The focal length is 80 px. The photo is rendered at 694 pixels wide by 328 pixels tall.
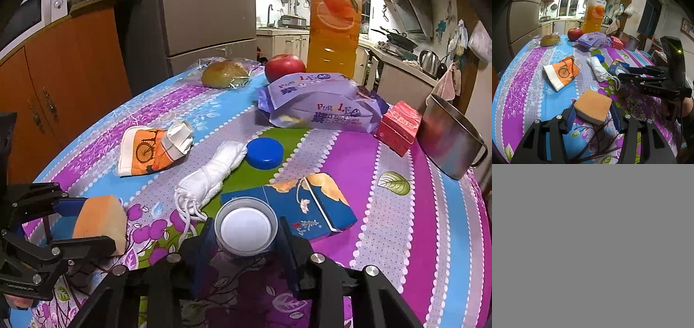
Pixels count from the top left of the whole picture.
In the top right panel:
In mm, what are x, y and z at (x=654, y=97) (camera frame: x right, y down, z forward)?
(181, 44, 178)

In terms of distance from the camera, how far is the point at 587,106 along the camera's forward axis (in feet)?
0.323

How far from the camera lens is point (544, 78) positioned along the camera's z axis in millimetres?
151

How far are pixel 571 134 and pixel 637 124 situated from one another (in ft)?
0.302

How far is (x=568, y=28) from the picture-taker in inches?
78.10

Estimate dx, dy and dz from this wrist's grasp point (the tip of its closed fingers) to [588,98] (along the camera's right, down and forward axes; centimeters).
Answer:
(-0.7, -1.3, -2.4)

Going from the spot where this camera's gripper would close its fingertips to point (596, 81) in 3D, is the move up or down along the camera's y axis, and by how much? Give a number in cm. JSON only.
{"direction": "up", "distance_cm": 3.9}

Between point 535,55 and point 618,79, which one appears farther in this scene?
point 535,55

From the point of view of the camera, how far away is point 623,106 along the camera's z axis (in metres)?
0.144

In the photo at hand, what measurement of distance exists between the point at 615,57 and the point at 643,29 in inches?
66.70

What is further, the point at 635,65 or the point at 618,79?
the point at 635,65

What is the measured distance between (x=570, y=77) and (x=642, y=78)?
0.141 m

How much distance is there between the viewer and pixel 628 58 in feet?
1.016

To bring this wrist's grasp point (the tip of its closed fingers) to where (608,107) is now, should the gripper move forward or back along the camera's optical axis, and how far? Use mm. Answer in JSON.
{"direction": "back", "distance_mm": 31}

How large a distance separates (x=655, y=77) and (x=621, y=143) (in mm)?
132

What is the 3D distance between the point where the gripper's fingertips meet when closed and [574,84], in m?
0.057

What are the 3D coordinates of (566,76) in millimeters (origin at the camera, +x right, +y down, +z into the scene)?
(-55, -13, 153)

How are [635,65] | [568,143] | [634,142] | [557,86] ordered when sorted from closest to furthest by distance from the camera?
1. [634,142]
2. [568,143]
3. [557,86]
4. [635,65]

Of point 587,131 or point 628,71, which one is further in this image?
point 628,71

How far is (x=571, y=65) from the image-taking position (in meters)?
0.161

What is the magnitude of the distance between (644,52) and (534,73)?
174.8cm

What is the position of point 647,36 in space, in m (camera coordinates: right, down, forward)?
(1.190, -1.040, 1.179)

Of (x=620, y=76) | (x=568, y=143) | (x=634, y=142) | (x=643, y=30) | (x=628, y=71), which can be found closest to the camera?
(x=634, y=142)

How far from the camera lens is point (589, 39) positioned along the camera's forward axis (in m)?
0.256

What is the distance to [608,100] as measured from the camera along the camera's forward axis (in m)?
0.107

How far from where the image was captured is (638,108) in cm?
14.6

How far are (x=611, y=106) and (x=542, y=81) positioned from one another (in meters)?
0.146
